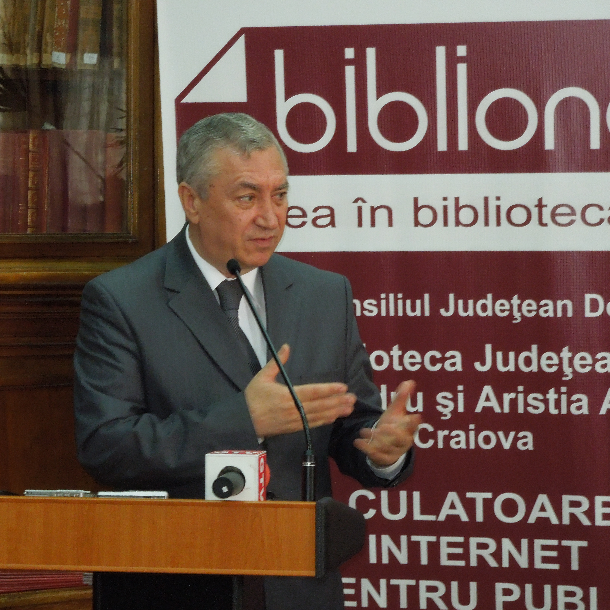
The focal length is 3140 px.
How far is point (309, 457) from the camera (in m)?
4.546
